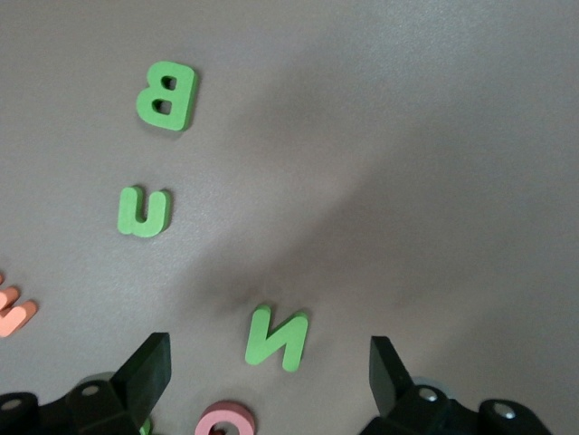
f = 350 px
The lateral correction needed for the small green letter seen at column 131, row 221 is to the left.
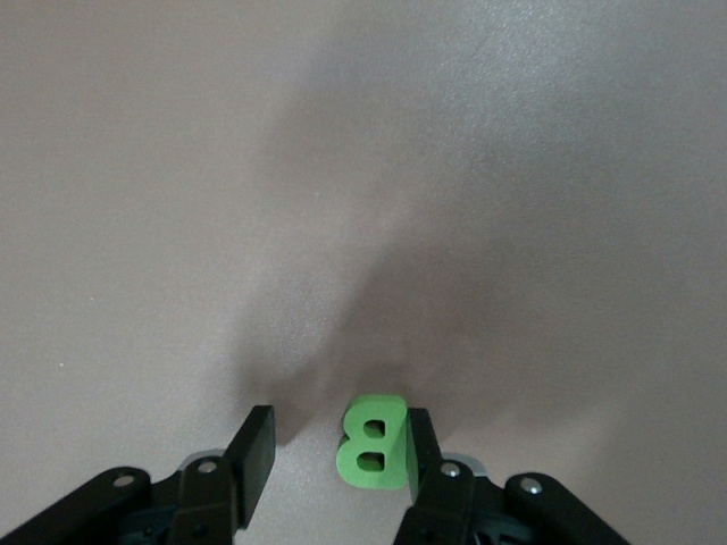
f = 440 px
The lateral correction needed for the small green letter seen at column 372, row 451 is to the right.
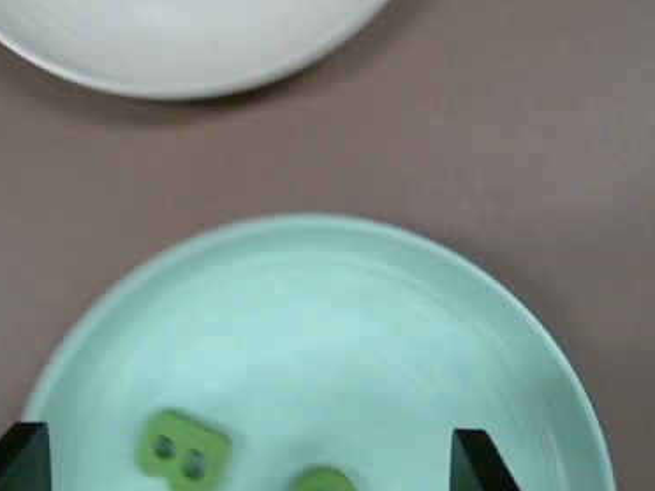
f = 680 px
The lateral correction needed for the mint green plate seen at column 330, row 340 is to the right.
